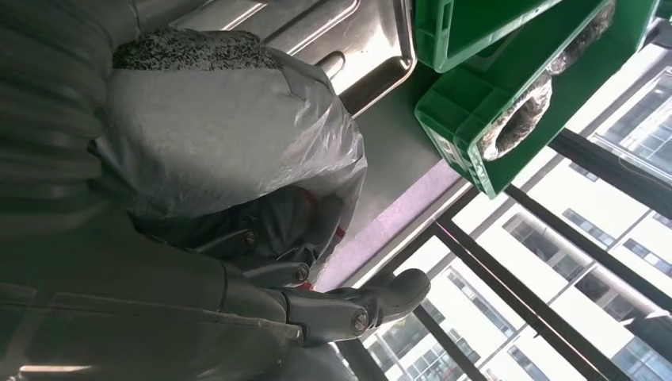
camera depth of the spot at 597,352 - 1.7 meters.
